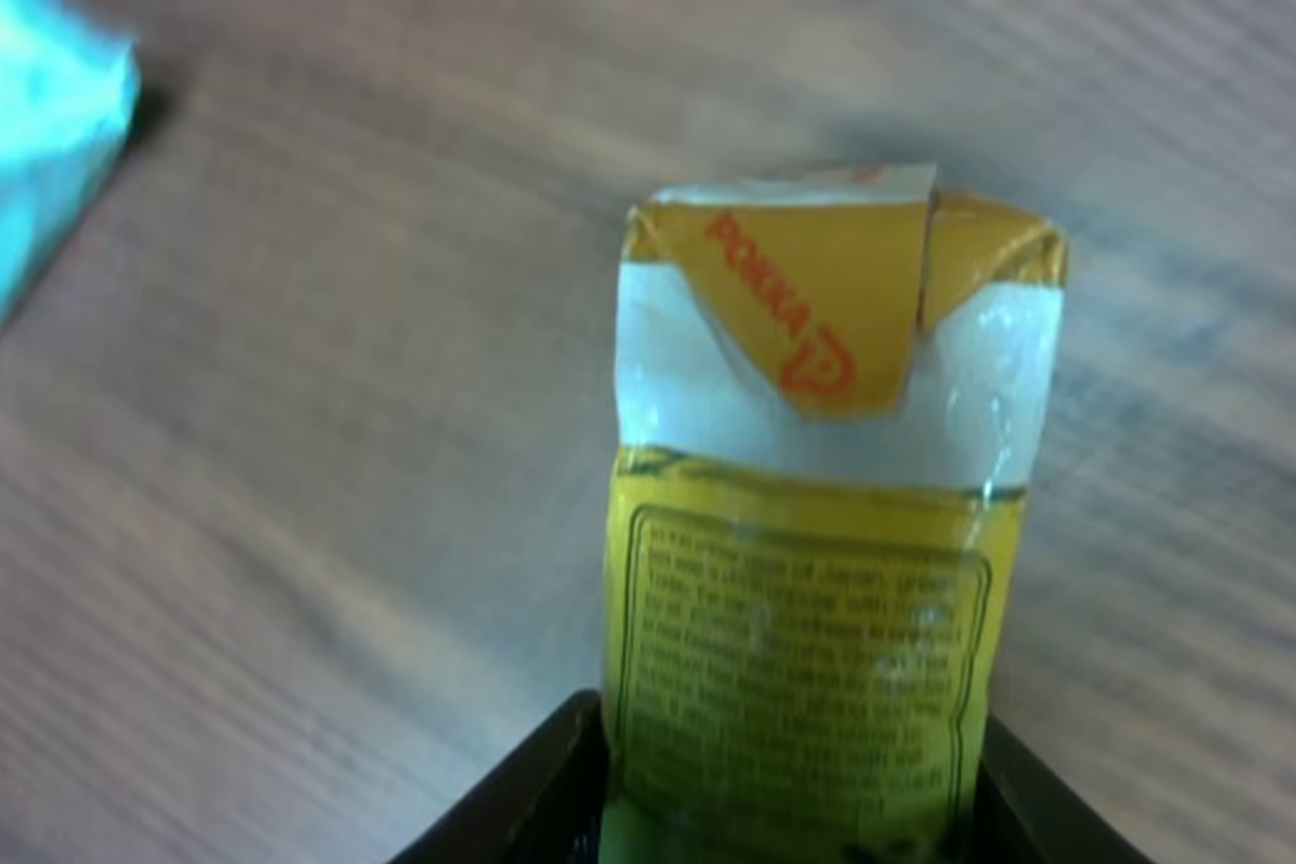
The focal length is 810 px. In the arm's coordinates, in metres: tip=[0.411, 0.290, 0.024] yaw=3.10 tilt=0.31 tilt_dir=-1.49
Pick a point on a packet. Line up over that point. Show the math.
Packet: at (840, 296)
Going straight down, the gripper lands at: (768, 739)
Error right in the image ≈ 0.007 m
Error up in the image ≈ 0.050 m
Image right, in the arm's axes = (cos(yaw), sin(yaw)) = (cos(3.10), sin(3.10)) = (-0.999, 0.042)
Image up, in the arm's axes = (-sin(yaw), cos(yaw)) = (-0.042, -0.999)
Move = error right · image right + error up · image up = 0.007 · (-0.999, 0.042) + 0.050 · (-0.042, -0.999) = (-0.009, -0.050) m
Target = tip + move = (0.411, 0.290) + (-0.009, -0.050) = (0.402, 0.240) m
Length of the move = √((-0.009)² + (-0.050)²) = 0.051 m
Lined up to begin with (within 0.02 m)? 0.051 ≥ 0.02, so no
